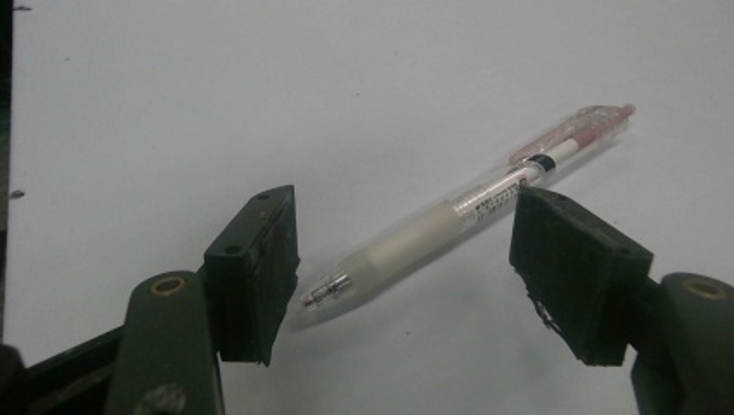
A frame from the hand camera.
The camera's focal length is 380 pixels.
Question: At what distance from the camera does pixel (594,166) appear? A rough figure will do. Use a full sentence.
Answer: From the viewpoint of this photo, pixel (594,166) is 0.14 metres away.

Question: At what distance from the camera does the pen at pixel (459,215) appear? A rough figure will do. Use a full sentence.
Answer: From the viewpoint of this photo, the pen at pixel (459,215) is 0.12 metres away.

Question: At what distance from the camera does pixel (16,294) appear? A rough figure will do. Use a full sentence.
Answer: From the viewpoint of this photo, pixel (16,294) is 0.11 metres away.

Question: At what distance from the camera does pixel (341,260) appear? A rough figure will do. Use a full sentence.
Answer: From the viewpoint of this photo, pixel (341,260) is 0.12 metres away.

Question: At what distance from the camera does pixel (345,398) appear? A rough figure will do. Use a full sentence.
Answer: From the viewpoint of this photo, pixel (345,398) is 0.10 metres away.

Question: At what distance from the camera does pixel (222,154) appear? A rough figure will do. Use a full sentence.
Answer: From the viewpoint of this photo, pixel (222,154) is 0.14 metres away.

